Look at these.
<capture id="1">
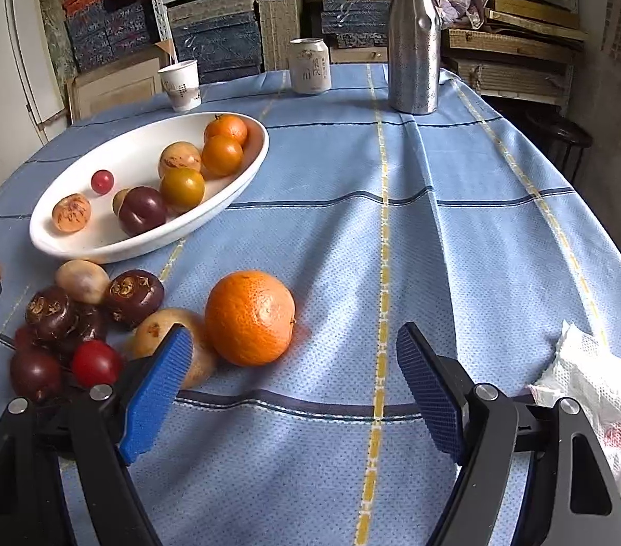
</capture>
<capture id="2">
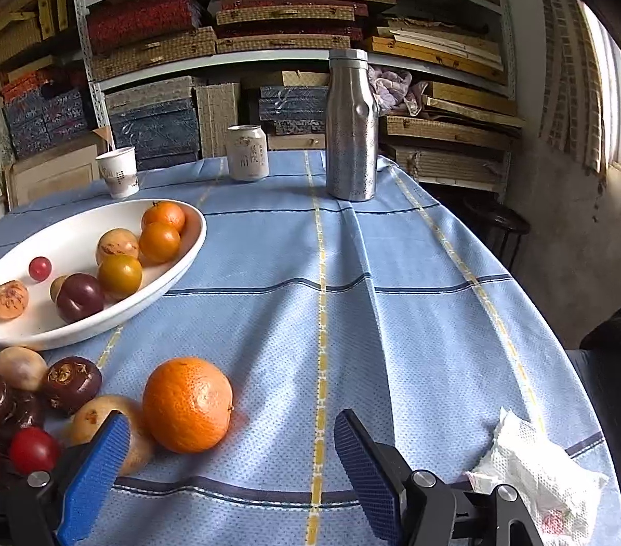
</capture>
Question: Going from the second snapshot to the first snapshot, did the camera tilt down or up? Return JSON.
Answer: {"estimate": "down"}

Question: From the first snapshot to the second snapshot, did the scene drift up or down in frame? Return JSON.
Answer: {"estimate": "down"}

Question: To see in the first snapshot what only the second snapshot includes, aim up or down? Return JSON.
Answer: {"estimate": "up"}

